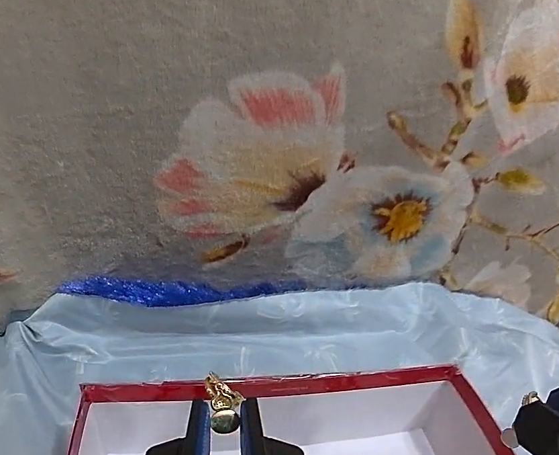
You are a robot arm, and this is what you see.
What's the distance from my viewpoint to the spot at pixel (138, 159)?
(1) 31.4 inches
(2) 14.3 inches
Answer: 2
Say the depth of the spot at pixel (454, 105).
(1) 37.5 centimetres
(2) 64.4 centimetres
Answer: 1
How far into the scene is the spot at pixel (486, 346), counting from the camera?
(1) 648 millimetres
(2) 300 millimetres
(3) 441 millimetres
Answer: 3
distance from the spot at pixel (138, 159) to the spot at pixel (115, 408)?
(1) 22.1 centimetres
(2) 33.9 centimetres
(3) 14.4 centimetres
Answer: 1
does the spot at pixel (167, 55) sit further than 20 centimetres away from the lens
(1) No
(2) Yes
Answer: 2
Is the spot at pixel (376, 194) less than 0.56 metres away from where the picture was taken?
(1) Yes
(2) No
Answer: 1
